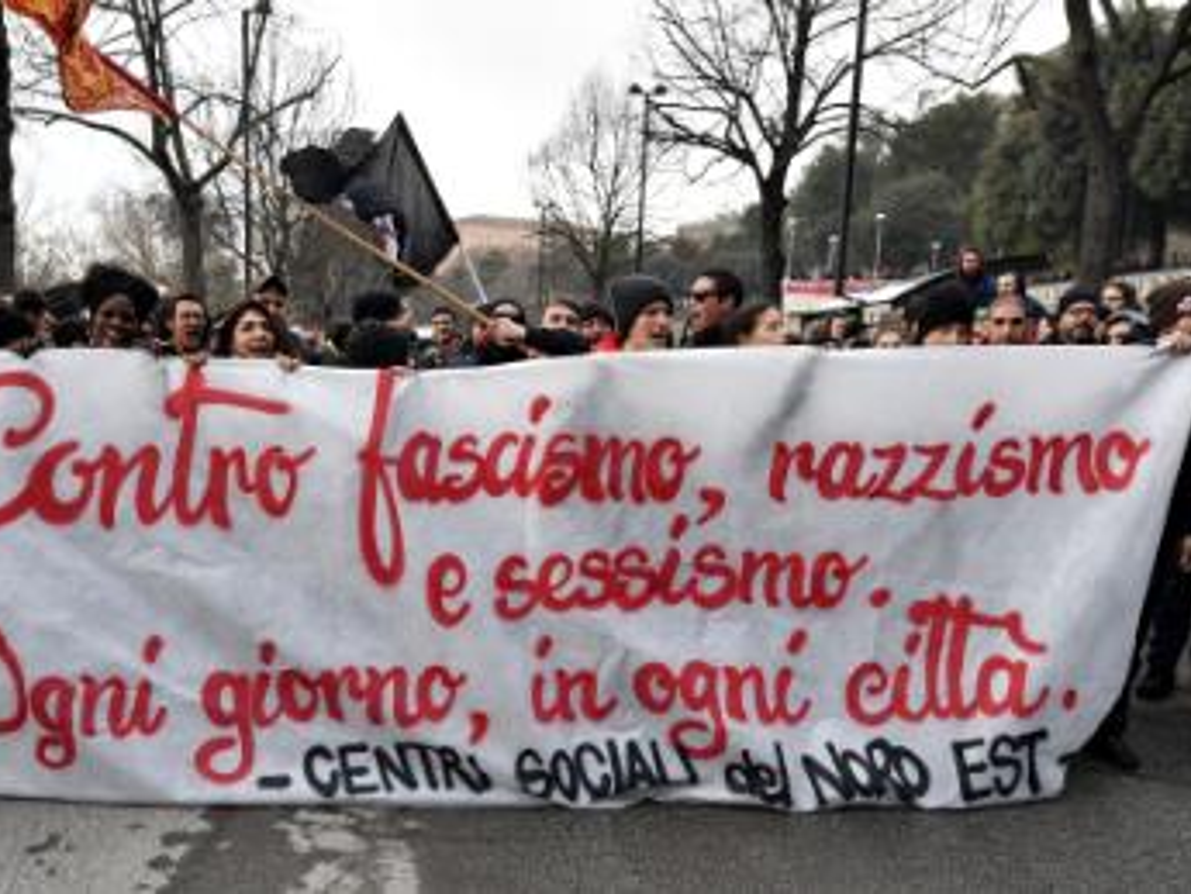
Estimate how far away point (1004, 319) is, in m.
4.586
